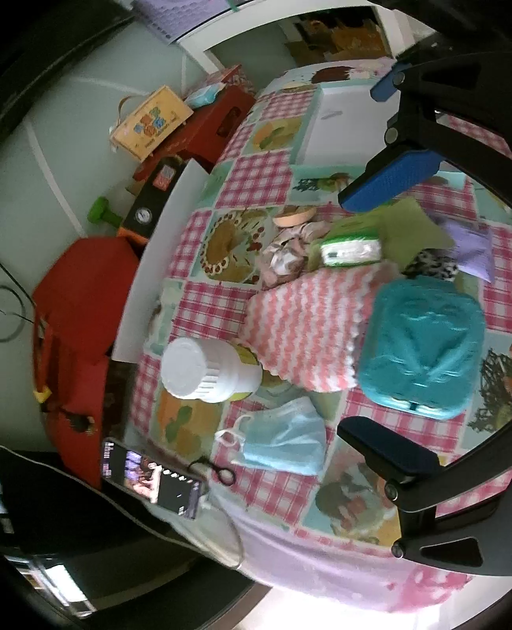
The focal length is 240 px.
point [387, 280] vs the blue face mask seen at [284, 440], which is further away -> the blue face mask seen at [284, 440]
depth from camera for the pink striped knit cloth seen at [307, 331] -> 21.7 centimeters
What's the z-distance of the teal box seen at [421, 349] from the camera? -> 11.9 centimeters
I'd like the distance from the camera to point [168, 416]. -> 29.2 centimeters
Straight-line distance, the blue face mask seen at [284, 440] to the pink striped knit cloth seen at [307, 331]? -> 10.3 centimeters
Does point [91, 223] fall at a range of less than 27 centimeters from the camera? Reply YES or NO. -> NO
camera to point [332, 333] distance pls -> 18.9 centimeters
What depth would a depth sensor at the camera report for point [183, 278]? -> 34.0 centimeters
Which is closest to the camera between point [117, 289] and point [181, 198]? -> point [117, 289]
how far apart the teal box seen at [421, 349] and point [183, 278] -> 31.8 centimeters
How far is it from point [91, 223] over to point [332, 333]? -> 63.9 centimeters
